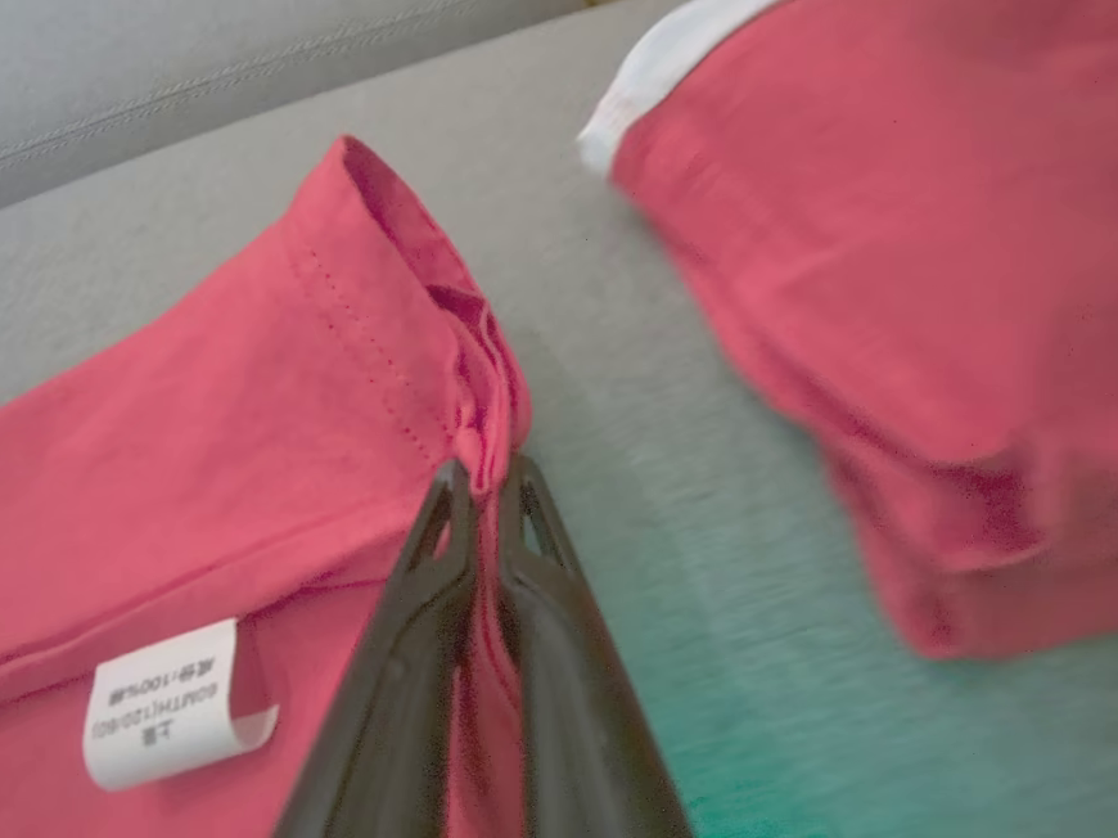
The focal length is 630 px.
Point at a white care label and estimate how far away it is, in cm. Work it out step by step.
Position in the image: (161, 726)
Opposite edges: (151, 646), (191, 768)
Apparent span = √((191 − 151)² + (768 − 646)²) = 128 px
True span ≈ 2.4 cm
Depth = focal length × true span / apparent span = 630 × 2.4 / 128 = 11.8 cm
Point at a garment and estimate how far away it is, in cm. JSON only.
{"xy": [949, 152], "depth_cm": 11.7}
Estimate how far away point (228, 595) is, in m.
0.126
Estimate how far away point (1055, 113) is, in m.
0.119
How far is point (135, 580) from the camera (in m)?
0.132
